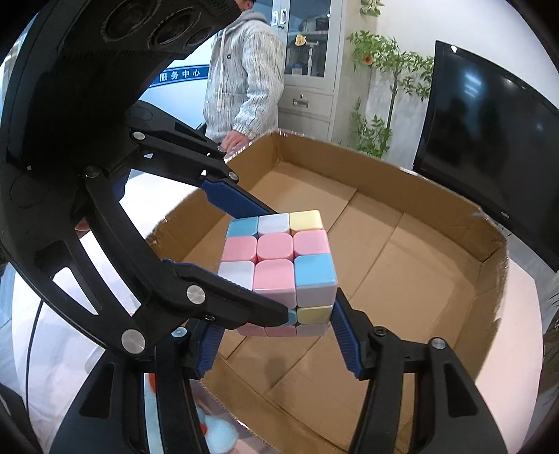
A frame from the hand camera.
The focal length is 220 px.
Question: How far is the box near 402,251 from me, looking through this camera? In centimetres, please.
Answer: 23.3 centimetres.

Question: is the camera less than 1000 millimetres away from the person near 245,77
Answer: Yes.

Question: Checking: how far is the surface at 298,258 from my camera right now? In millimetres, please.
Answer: 105 millimetres.

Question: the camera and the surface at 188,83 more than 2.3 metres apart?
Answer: No.

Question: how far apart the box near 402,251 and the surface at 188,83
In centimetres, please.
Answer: 133.6 centimetres.

